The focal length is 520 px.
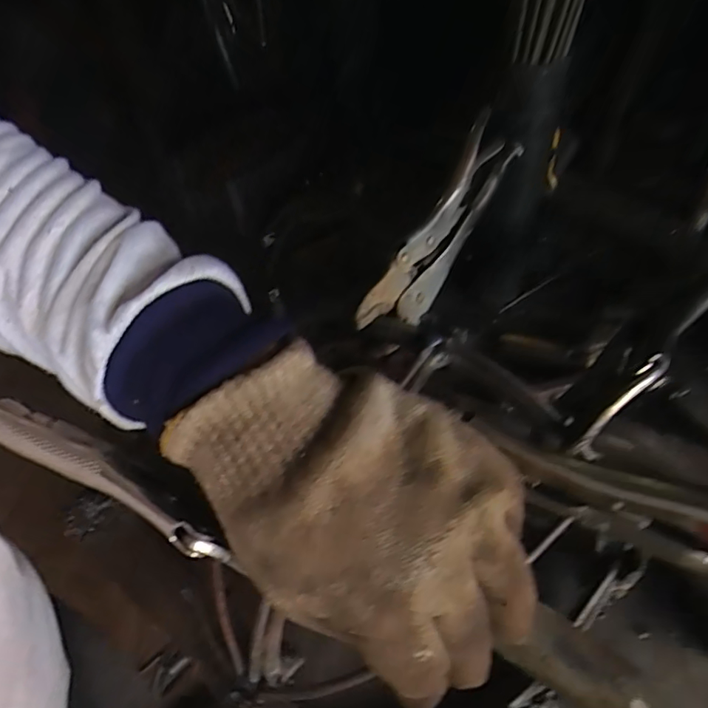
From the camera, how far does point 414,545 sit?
0.586 ft

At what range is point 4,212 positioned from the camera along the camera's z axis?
0.725 ft

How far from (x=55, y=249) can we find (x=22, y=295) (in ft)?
0.077

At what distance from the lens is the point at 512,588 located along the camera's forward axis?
0.662 ft

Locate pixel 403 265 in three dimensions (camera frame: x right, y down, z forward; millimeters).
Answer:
(30, -52, 310)

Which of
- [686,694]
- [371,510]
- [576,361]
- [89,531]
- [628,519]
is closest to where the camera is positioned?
[371,510]

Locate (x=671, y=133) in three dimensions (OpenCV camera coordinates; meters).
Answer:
(0.277, -0.193, 0.456)

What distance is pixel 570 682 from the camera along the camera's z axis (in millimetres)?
243

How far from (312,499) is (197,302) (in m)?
0.095

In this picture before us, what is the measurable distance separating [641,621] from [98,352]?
31.2cm

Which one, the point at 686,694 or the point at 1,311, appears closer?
the point at 1,311

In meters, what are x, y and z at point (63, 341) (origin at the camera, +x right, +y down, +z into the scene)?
(-0.118, -0.005, 0.211)

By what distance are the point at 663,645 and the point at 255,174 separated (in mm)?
1587

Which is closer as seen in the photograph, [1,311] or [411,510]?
[411,510]

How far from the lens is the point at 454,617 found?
189mm

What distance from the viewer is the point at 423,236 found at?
12.19 inches

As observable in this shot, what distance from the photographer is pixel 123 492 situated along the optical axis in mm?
237

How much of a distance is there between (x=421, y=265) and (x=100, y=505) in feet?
0.880

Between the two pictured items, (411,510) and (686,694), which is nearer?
(411,510)

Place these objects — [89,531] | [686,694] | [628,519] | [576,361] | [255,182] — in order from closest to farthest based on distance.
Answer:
[628,519], [686,694], [89,531], [576,361], [255,182]

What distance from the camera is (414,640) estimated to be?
0.600ft

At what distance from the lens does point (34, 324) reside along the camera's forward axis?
0.221 meters

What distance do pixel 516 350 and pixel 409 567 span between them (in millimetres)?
294
